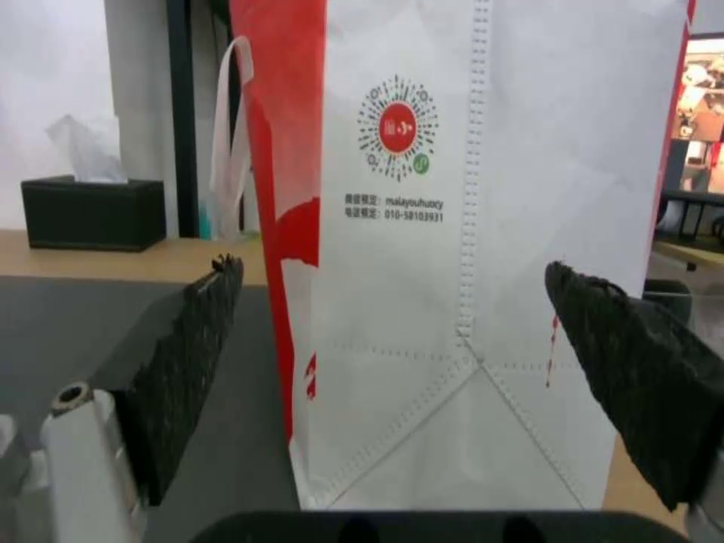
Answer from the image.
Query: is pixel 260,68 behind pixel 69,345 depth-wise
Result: no
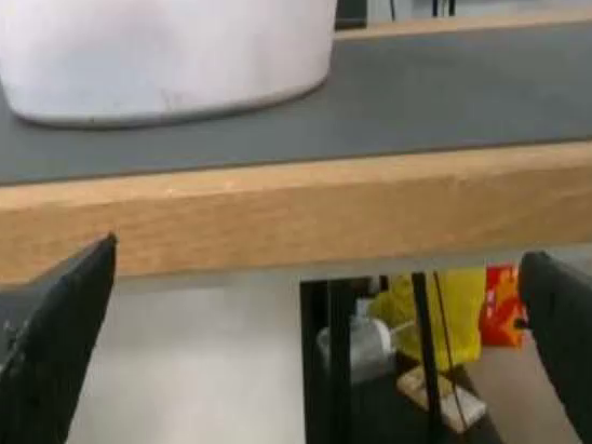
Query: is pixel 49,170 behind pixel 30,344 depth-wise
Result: yes
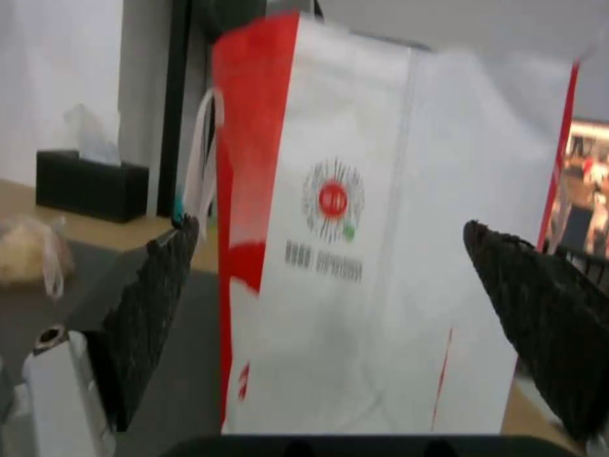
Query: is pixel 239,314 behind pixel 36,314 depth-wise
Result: no
